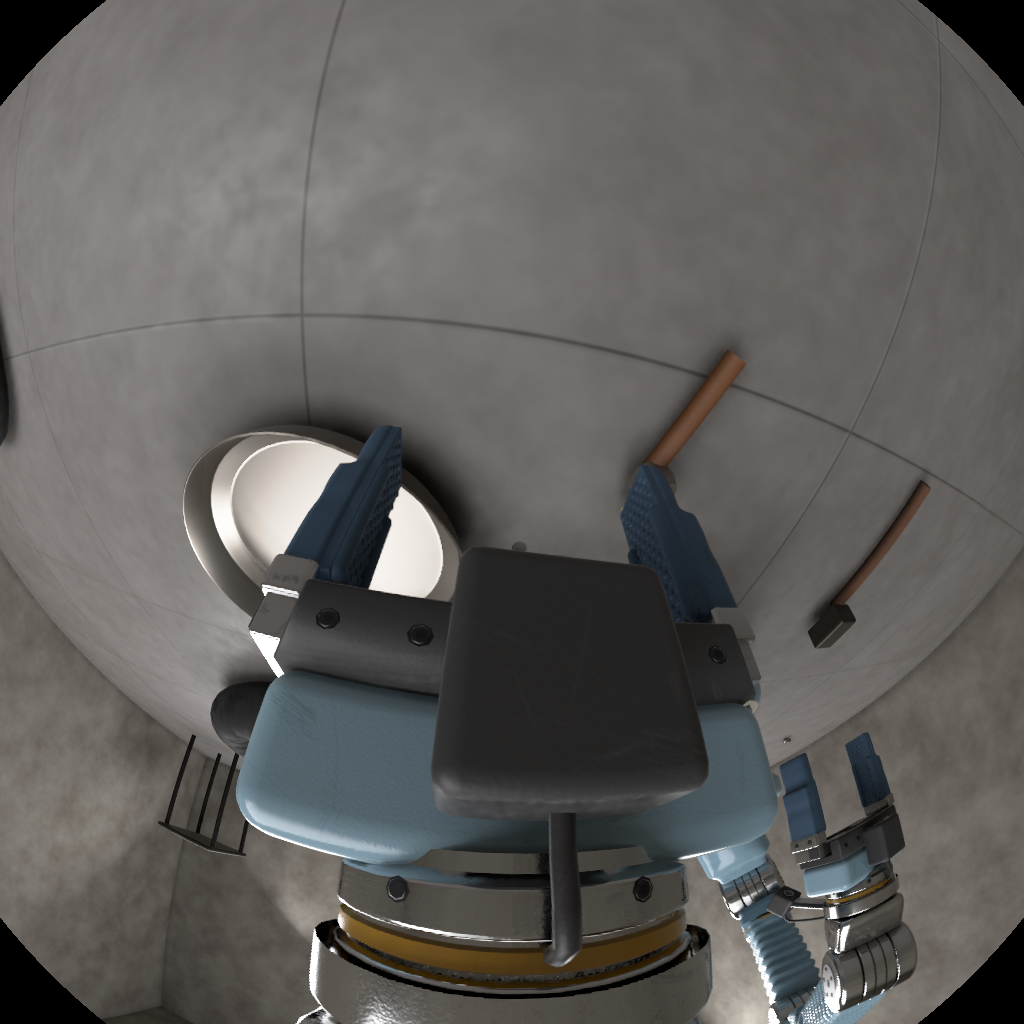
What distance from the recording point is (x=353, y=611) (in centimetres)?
6.8

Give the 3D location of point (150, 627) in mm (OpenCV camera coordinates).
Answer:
(-1108, 354, 808)

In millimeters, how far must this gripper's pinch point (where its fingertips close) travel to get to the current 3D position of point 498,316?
256

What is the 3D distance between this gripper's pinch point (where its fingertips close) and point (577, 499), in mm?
336

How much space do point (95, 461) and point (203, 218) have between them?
53.7 cm

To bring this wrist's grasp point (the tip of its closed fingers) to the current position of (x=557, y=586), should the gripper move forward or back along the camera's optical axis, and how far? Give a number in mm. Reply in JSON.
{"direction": "back", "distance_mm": 105}

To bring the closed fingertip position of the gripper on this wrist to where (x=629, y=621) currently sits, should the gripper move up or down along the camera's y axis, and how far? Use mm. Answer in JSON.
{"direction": "down", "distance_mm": 30}

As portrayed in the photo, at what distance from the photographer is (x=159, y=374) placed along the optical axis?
35.8cm

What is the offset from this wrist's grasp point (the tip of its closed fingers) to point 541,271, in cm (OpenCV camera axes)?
(2.5, -20.7, 16.0)

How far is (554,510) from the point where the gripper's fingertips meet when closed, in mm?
342

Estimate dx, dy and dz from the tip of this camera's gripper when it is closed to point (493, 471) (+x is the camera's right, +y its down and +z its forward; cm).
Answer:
(-2.4, -3.2, 30.3)

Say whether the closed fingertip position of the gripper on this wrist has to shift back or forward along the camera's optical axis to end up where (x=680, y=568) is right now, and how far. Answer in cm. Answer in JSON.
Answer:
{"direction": "back", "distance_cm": 4.9}

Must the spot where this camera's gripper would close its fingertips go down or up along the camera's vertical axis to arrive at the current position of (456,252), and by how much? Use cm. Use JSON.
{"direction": "up", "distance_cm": 22.3}

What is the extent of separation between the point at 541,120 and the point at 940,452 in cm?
79.7

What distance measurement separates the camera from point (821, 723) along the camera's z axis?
1299 millimetres

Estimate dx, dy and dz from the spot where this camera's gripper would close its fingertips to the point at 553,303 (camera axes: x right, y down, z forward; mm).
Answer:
(37, -182, 179)

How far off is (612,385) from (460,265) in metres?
0.195

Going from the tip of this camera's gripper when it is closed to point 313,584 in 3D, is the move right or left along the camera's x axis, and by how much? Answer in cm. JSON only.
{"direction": "left", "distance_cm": 4.2}

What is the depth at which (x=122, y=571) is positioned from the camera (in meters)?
0.641

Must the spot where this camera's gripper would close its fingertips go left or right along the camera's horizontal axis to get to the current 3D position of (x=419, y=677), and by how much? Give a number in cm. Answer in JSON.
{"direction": "left", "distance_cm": 1.8}
